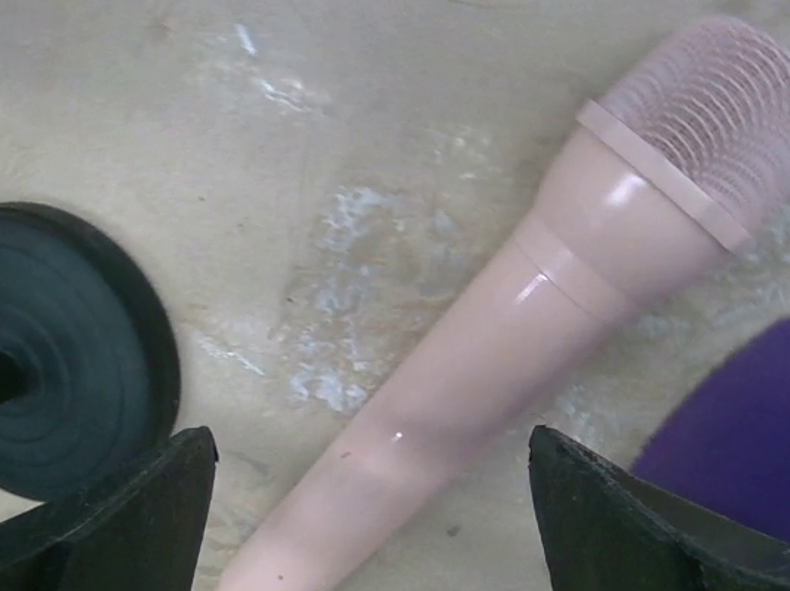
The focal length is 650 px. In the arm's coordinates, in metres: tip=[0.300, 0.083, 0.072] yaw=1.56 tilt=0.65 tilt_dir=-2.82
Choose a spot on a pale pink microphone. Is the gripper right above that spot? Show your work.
Pale pink microphone: at (700, 141)
Going straight down, the gripper lands at: (393, 438)
Offset right in the picture ≈ 0.066 m
Offset up in the picture ≈ 0.073 m
Picture right, in the arm's axes = (cos(yaw), sin(yaw)) = (cos(1.56), sin(1.56)) = (0.011, 1.000)
Picture up, in the arm's axes = (-sin(yaw), cos(yaw)) = (-1.000, 0.011)
Move = offset right × picture right + offset up × picture up = 0.066 × (0.011, 1.000) + 0.073 × (-1.000, 0.011) = (-0.072, 0.067) m
Target = tip + move = (0.300, 0.083) + (-0.072, 0.067) = (0.228, 0.150) m
Length of the move = √((-0.072)² + 0.067²) = 0.098 m
Lined up (within 0.02 m)? 0.098 ≥ 0.02, so no
